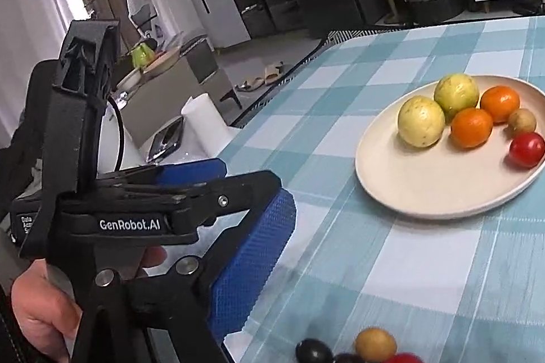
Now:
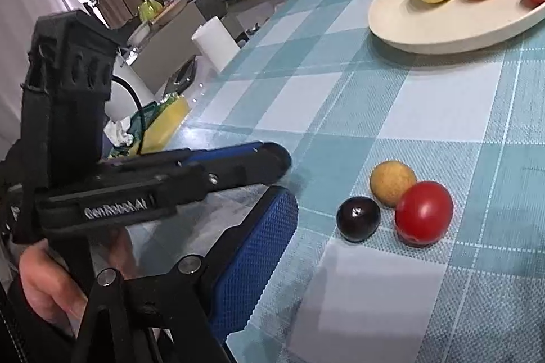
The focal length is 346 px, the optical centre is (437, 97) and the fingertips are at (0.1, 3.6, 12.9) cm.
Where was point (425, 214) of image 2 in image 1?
out of view
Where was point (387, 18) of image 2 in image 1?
[374, 163]
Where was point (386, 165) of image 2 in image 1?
[370, 332]
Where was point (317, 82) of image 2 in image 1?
[305, 212]
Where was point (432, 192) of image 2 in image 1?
[410, 362]
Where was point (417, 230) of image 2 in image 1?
out of view
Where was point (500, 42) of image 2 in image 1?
[479, 213]
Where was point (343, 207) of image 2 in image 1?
[334, 361]
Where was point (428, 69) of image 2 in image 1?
[412, 226]
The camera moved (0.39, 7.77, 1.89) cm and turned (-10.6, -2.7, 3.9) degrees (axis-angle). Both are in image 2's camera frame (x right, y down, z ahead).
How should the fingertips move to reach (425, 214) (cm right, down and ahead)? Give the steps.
Match in image 1: out of view, so can't triangulate
Depth ≈ 15.3 cm
Right of the camera ≈ -0.5 cm
Down from the camera ≈ 5.4 cm
Offset = (right, down, depth) − fingertips = (-0.5, 5.4, 15.3) − (0.1, 3.6, 12.9) = (-0.6, 1.8, 2.4) cm
Between the fingers? no
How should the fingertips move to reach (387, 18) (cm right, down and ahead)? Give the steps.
Match in image 1: (374, 163)
Lens distortion: small
Corrected for the turn = (374, 163) rotated by (10.6, 2.7, -3.9) degrees = (394, 101)
Disparity in y = 101 − 18 = 83 px
Pixels from centre = 101 − 97 = 4 px
Depth = (focal length × move down − pixels from centre × move ahead) ÷ disparity = (346 × 7.77 − 4 × 1.89) ÷ 83 = (2688.42 − 7.56) ÷ 83 = 2680.86 ÷ 83 = 32.3 cm
Right of the camera ≈ -4.7 cm
Down from the camera ≈ -7.6 cm
Offset = (right, down, depth) − fingertips = (-4.7, -7.6, 32.3) − (0.1, 3.6, 12.9) = (-4.8, -11.2, 19.4) cm
Between the fingers? no
